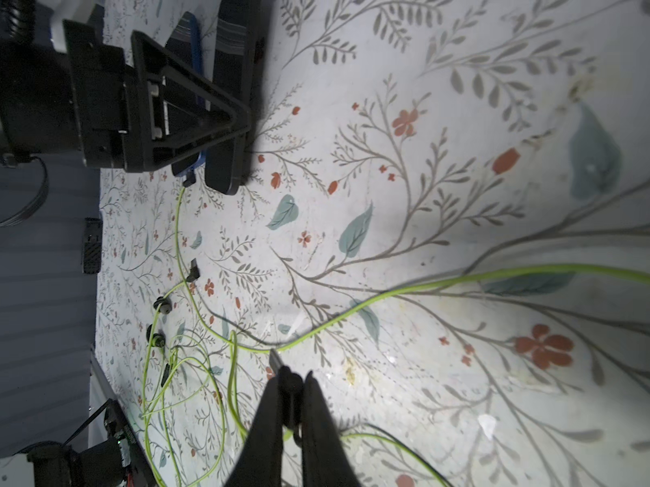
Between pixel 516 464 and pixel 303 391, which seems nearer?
pixel 303 391

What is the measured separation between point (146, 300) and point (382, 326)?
34.9 centimetres

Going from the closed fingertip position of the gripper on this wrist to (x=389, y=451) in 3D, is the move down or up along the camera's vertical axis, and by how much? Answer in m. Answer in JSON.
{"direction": "down", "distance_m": 0.053}

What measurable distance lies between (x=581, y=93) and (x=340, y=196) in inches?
4.06

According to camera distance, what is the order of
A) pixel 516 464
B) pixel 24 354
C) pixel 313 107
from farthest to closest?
1. pixel 24 354
2. pixel 313 107
3. pixel 516 464

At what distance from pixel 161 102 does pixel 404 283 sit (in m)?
0.158

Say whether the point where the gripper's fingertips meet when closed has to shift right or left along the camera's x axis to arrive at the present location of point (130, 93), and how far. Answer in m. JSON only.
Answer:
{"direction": "left", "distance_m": 0.086}

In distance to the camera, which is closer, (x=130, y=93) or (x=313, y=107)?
(x=130, y=93)

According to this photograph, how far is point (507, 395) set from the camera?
12.0cm

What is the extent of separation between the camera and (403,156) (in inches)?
5.61

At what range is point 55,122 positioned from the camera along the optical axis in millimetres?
126

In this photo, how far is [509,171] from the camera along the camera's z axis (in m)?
0.117

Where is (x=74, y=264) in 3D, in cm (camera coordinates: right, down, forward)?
(-53.3, 4.3, 52.6)

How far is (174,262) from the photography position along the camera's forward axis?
0.303 metres

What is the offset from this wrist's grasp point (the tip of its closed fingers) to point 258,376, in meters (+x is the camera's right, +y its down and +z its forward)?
(-0.043, 0.049, 0.118)

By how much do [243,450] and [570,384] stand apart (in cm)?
11.6

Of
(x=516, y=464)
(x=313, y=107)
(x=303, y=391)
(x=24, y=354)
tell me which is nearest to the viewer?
(x=303, y=391)

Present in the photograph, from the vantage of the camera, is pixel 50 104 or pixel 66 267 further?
pixel 66 267

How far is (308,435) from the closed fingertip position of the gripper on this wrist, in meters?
0.026

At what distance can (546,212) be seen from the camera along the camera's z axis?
11.1cm

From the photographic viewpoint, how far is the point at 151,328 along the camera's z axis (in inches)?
12.13

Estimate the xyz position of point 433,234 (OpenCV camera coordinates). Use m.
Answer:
(0.050, -0.004, 0.135)

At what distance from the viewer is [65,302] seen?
52.4cm

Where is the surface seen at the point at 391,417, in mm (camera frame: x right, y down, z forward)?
(34, 85, 149)

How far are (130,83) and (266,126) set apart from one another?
0.095 meters

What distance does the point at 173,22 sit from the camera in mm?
297

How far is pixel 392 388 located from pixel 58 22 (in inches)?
9.47
